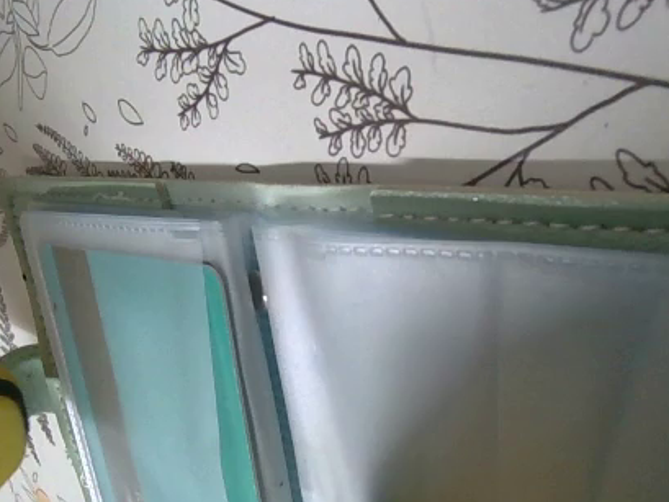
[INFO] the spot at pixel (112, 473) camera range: 135 mm
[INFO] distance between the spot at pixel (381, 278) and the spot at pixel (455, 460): 24 mm
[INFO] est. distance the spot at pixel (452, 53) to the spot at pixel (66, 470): 164 mm
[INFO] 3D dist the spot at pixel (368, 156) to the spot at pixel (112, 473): 96 mm
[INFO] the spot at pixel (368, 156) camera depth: 81 mm
